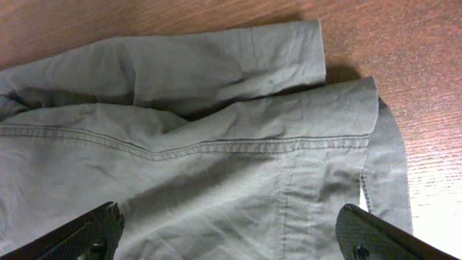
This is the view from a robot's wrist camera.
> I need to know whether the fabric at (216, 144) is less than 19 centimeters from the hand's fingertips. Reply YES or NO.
YES.
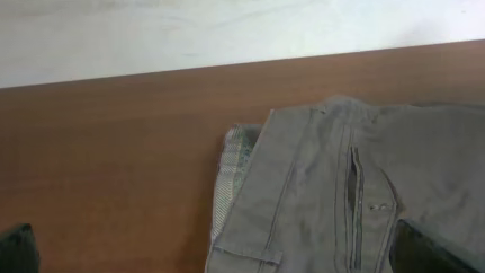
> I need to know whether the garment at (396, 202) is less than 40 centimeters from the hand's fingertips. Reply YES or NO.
YES.
